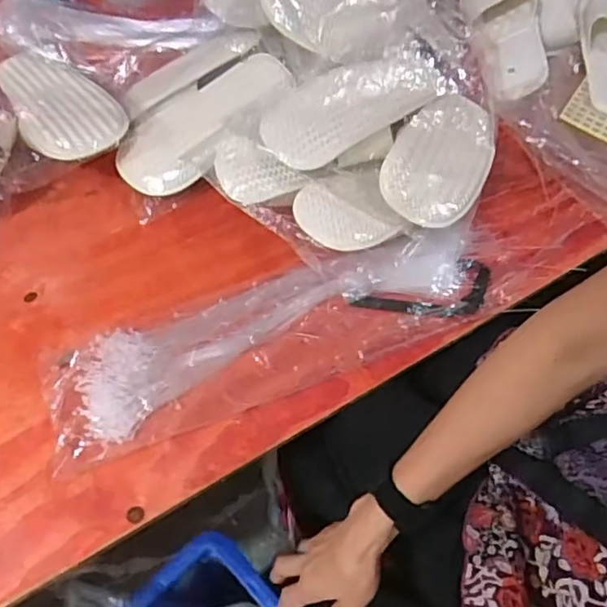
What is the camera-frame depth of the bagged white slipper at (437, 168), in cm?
70.9
